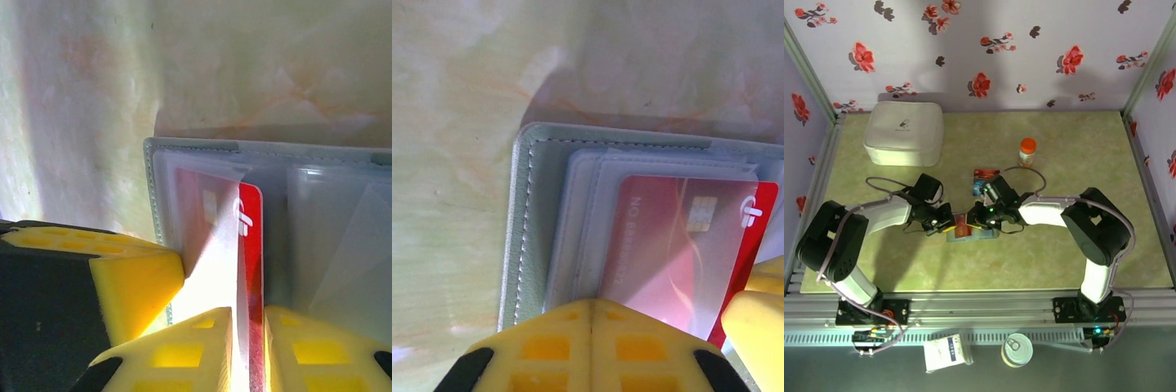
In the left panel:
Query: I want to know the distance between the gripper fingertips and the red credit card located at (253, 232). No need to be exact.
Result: 3 centimetres
